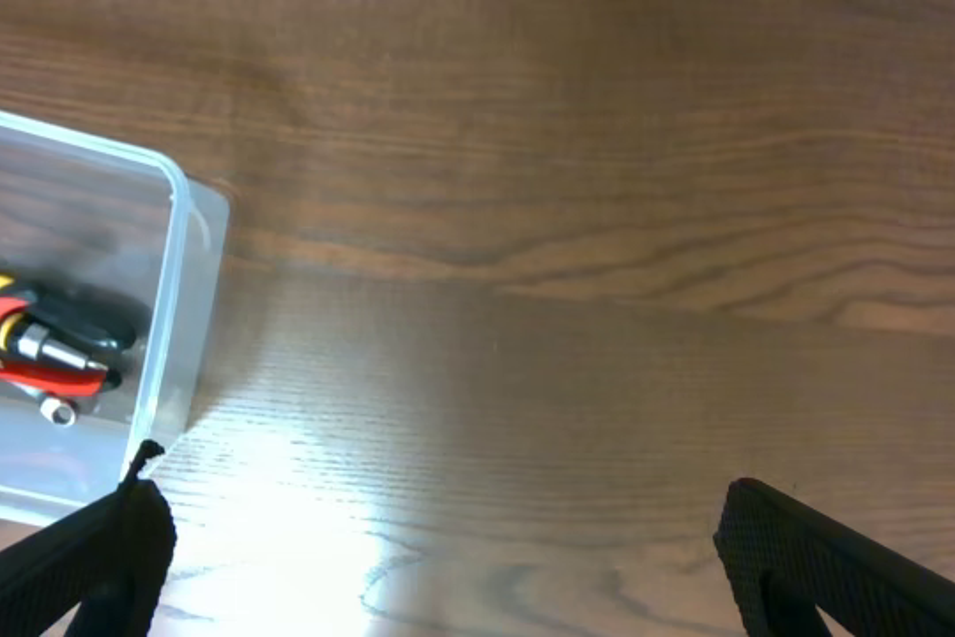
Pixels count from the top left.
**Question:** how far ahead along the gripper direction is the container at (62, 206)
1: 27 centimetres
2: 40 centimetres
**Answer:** 1: 27 centimetres

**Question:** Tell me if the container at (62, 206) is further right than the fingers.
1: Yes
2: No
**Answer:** 2: No

